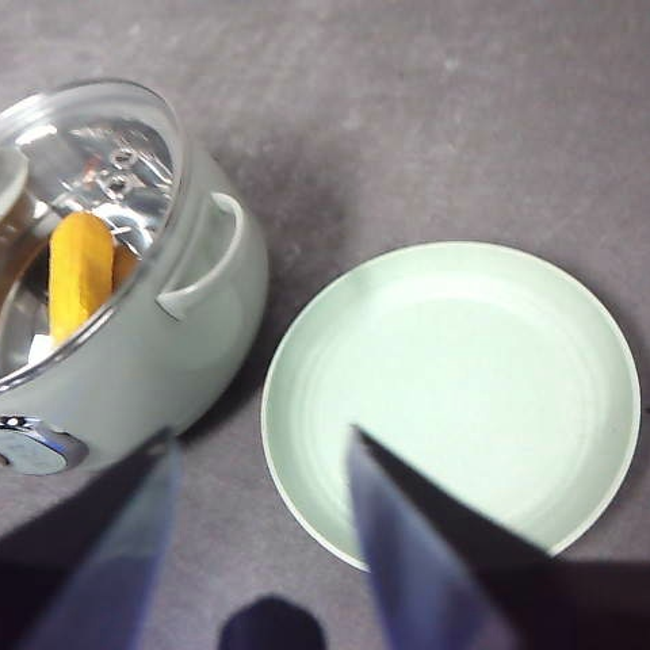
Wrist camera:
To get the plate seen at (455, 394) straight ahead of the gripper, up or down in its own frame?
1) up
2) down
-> 2)
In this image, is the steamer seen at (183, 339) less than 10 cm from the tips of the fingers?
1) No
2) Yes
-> 1)
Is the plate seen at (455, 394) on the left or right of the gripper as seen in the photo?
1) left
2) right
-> 2)
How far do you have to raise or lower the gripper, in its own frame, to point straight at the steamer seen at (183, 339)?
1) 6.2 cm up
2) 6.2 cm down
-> 2)
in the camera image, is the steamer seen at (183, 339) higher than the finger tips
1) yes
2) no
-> 1)
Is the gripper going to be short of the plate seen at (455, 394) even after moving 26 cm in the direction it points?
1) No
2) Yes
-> 1)
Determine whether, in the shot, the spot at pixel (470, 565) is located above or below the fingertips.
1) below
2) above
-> 1)
